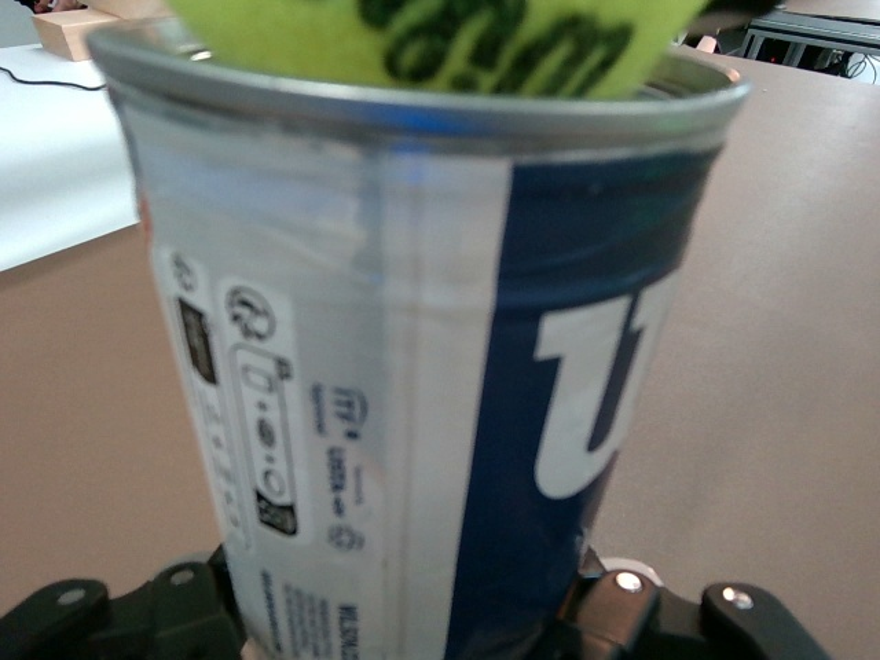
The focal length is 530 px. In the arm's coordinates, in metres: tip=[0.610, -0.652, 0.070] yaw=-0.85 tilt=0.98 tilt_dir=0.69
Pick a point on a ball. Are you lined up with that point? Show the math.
Ball: pixel (440, 39)
Where the gripper would land if it went straight down: (410, 635)
Error right in the image ≈ 0.004 m
Error up in the image ≈ -0.029 m (measured in the arm's xy plane; from this camera angle, the point appears above the landing spot)
Image right, in the arm's axes = (cos(yaw), sin(yaw)) = (cos(-0.85), sin(-0.85)) = (0.660, -0.751)
Image up, in the arm's axes = (-sin(yaw), cos(yaw)) = (0.751, 0.660)
Move = error right × image right + error up × image up = 0.004 × (0.660, -0.751) + (-0.029) × (0.751, 0.660) = (-0.019, -0.022) m
Target = tip + move = (0.610, -0.652) + (-0.019, -0.022) = (0.591, -0.674) m
Length of the move = √((-0.019)² + (-0.022)²) = 0.029 m
Lined up (within 0.02 m)? 0.029 ≥ 0.02, so no
